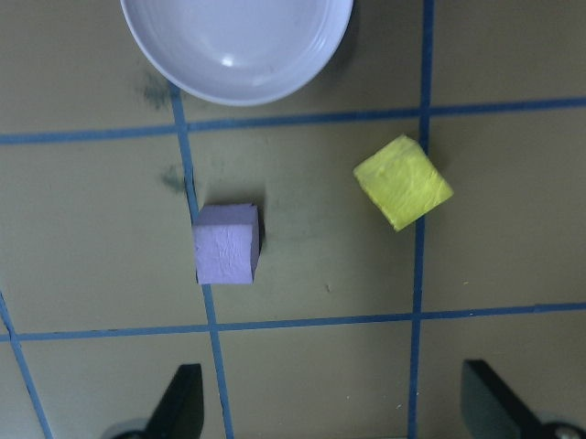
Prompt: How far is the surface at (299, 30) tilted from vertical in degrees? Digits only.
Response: 83

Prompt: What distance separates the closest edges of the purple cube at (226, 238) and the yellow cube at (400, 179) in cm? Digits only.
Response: 10.2

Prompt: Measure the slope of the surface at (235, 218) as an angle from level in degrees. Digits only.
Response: 89

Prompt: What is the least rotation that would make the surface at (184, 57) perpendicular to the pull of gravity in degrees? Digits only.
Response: 29

